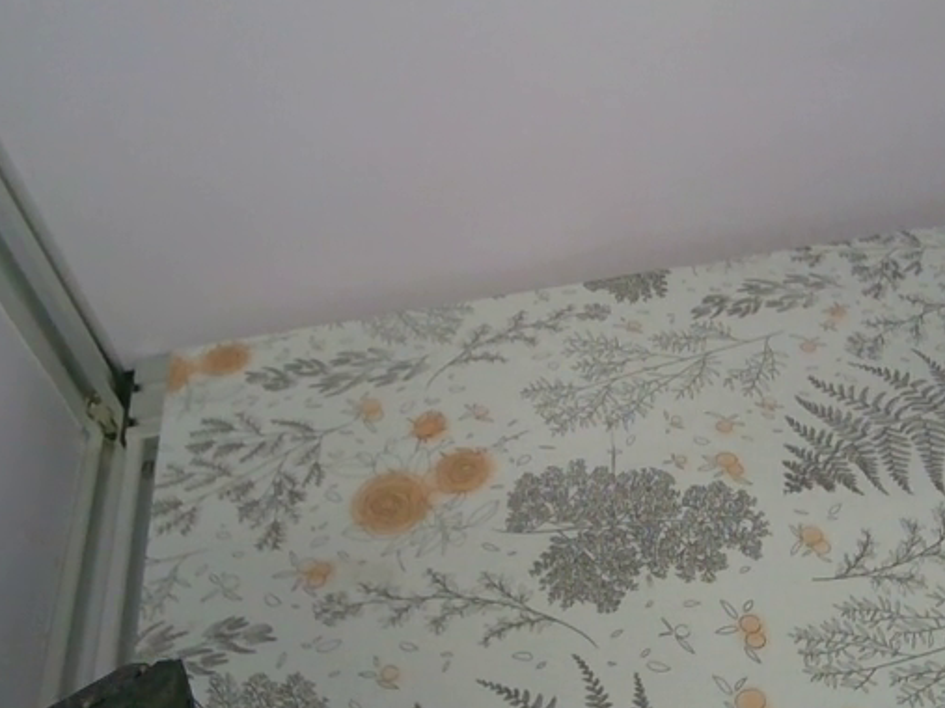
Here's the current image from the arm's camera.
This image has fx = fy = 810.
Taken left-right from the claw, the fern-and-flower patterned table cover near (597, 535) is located 0.7 inches right.
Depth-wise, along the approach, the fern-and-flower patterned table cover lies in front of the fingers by 10.4 inches.
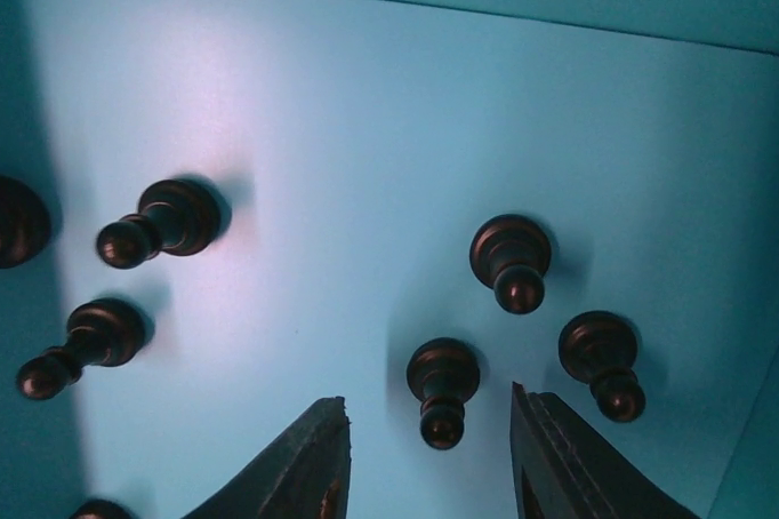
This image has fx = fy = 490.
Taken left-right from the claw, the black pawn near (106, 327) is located 2.8 inches left.
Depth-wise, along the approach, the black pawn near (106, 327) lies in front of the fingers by 0.5 inches.
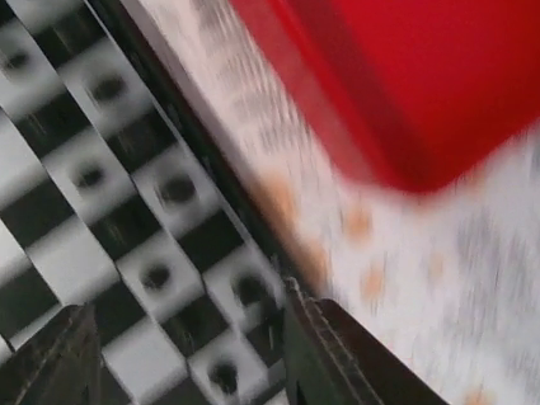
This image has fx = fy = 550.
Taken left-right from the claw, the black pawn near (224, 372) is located 0.5 inches right.
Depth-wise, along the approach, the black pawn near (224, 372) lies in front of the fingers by 5.5 inches.
